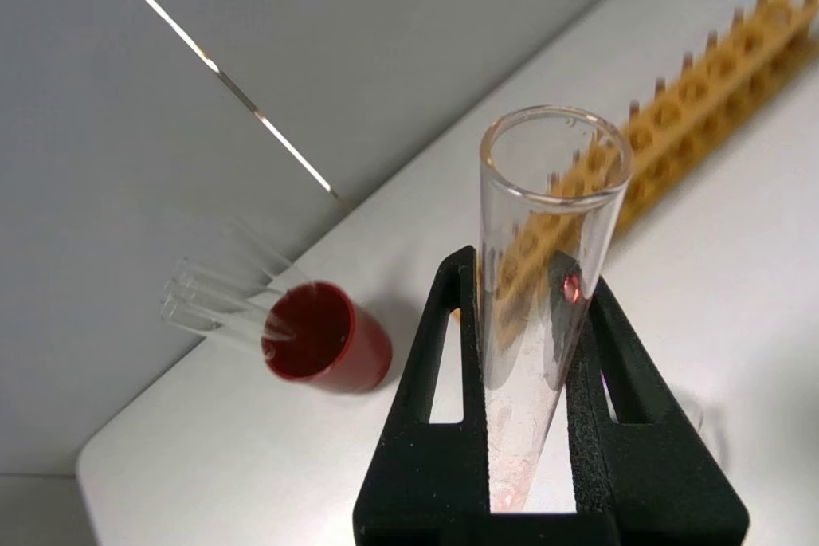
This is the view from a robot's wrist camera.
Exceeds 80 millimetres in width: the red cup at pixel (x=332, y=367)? Yep
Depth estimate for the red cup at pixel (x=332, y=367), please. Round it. Somewhere near 15 inches.
